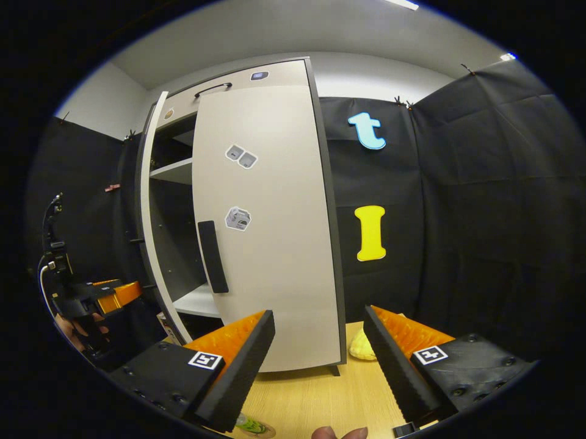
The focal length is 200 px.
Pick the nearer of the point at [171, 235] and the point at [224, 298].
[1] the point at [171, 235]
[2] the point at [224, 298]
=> [2] the point at [224, 298]
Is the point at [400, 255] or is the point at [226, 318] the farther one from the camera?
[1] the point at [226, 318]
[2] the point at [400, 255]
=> [2] the point at [400, 255]
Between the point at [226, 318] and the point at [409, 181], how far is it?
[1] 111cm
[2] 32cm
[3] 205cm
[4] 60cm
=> [1] 111cm
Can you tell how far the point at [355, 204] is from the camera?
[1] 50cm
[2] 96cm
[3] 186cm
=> [2] 96cm
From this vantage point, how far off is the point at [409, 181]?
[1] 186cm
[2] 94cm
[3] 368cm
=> [2] 94cm
